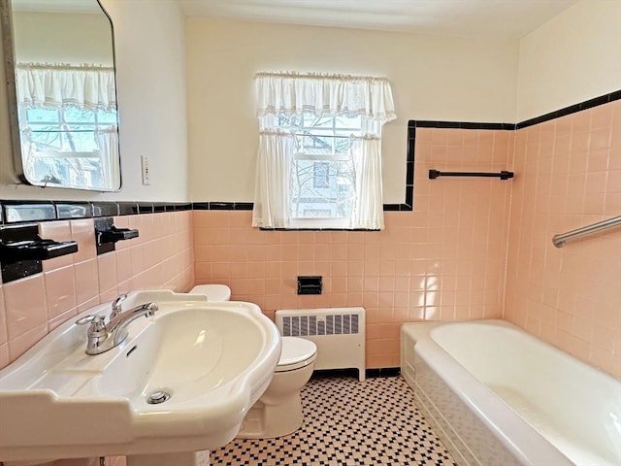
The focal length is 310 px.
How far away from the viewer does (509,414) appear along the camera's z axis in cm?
122

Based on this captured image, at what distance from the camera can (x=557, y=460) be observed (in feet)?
3.30

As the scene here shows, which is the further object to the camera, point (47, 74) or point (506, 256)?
point (506, 256)

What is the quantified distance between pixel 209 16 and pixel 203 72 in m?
0.32

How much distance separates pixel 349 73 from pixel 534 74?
1.18 m

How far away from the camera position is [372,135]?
1969 mm

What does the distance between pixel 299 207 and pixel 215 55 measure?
1053 mm

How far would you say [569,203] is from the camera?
5.77 feet

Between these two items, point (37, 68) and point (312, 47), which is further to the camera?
point (312, 47)

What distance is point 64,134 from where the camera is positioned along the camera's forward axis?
0.80 meters

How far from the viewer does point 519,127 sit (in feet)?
6.98

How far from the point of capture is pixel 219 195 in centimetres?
201

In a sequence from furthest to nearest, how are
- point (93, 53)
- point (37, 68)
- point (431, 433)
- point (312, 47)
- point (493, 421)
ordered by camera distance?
point (312, 47) → point (431, 433) → point (493, 421) → point (93, 53) → point (37, 68)

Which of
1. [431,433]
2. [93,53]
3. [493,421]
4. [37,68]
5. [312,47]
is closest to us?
[37,68]

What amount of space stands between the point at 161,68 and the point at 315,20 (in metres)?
0.98

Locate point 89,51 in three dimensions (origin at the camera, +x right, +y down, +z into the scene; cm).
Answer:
(-66, -54, 94)

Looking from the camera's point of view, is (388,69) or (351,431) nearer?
(351,431)

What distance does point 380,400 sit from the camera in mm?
1929

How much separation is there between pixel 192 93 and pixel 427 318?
213 cm

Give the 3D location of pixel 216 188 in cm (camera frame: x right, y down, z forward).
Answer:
(-60, -28, 200)

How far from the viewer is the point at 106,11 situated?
1022 mm

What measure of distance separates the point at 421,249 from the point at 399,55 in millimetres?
1274

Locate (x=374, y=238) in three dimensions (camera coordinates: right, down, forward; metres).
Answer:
(0.42, 0.04, 2.10)
